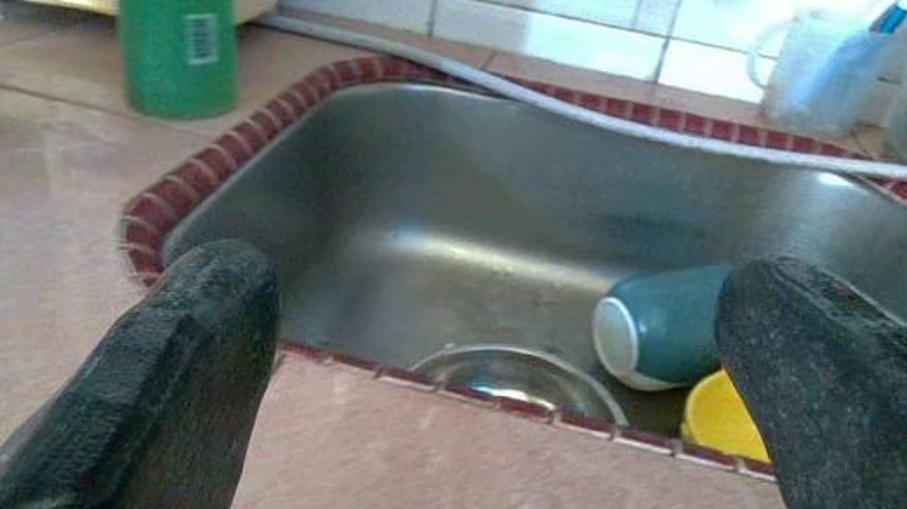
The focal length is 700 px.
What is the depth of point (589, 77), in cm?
55.7
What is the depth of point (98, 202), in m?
0.30
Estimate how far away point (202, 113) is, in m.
0.38
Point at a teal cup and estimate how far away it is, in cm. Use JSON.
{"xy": [664, 327], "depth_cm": 44.7}
